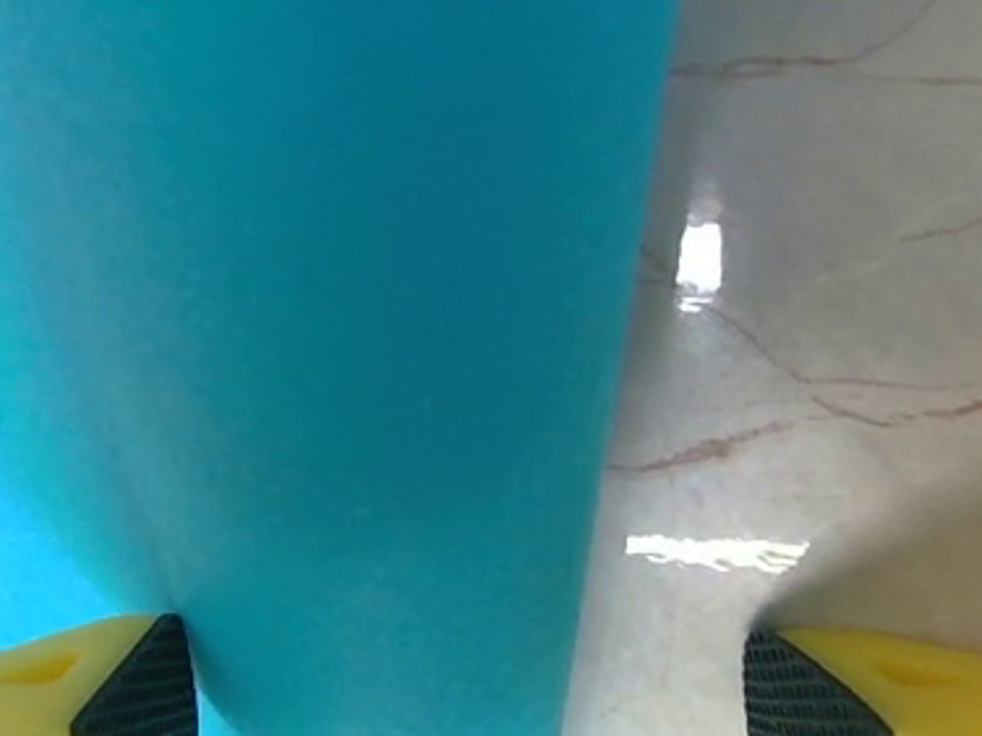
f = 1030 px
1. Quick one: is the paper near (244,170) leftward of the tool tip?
yep
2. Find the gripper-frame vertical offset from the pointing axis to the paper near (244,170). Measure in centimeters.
4.8 up
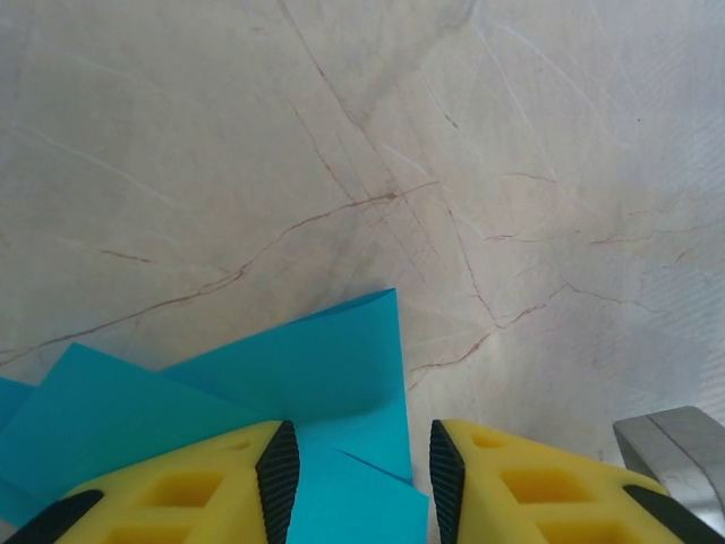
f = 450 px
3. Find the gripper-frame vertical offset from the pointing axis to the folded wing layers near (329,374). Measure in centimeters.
1.2 up
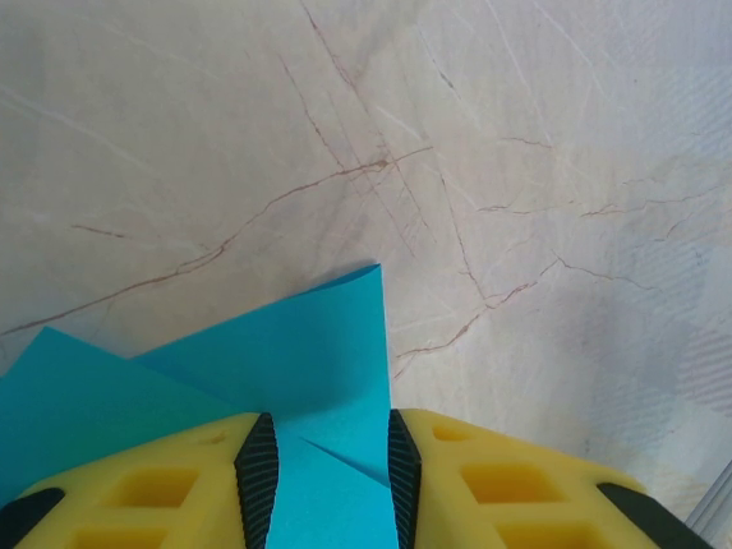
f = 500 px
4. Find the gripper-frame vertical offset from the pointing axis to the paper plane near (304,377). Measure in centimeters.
0.8 up
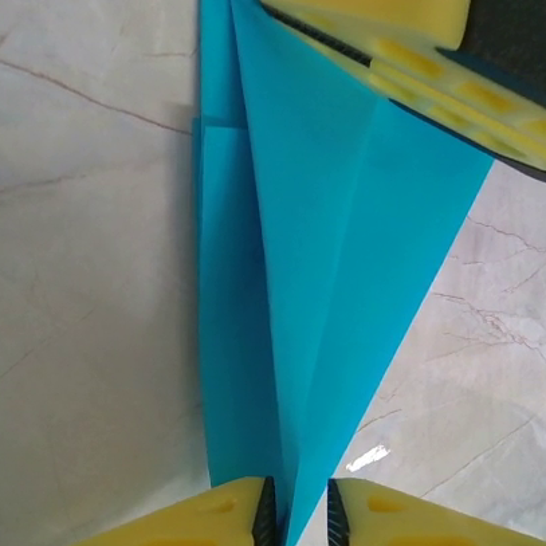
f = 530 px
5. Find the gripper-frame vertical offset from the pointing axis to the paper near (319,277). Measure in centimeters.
2.9 up
